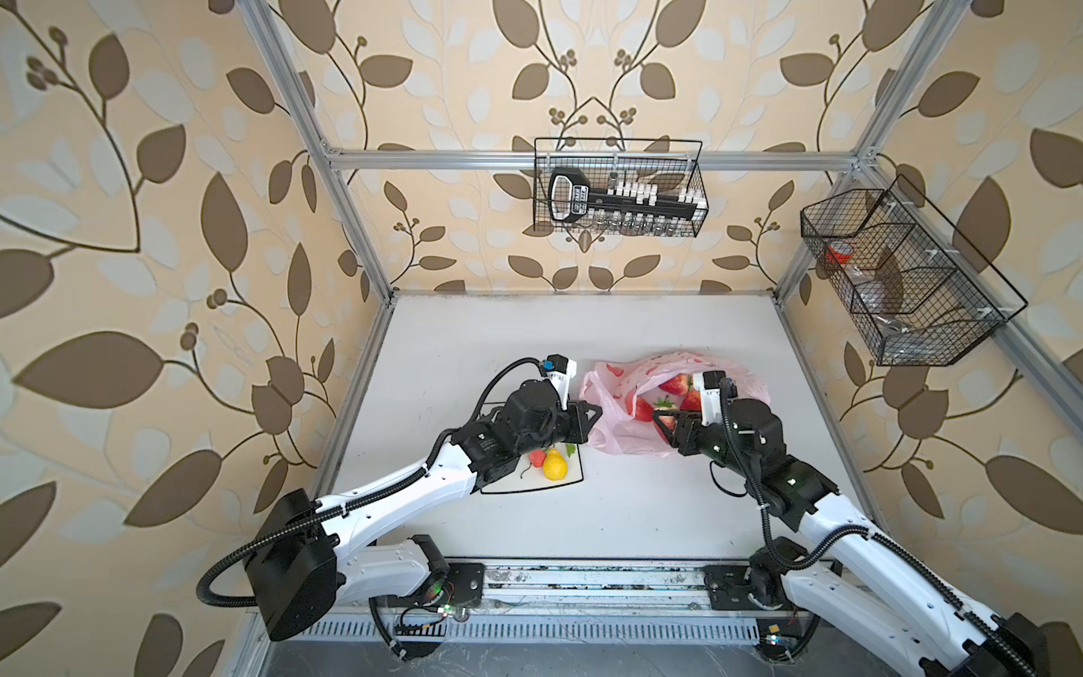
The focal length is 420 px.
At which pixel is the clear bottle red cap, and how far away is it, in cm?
(884, 302), 81.3 cm
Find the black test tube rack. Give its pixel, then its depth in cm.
(623, 206), 86.6 cm
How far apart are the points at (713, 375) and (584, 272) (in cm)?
60.9
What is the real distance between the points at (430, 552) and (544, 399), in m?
0.33
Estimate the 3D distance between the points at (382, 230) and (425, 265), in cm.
14.4
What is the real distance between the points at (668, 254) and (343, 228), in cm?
86.4
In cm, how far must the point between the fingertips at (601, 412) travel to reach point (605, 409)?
1.3
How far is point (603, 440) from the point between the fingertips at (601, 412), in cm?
5.1
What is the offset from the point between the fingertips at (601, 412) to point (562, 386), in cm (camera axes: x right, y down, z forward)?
-7.1, -5.4, -6.5
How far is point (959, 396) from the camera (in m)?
0.72
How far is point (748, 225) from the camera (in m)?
1.09
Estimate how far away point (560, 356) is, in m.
0.70
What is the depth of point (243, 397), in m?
0.73
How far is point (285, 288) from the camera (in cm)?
83.9
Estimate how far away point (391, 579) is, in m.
0.57
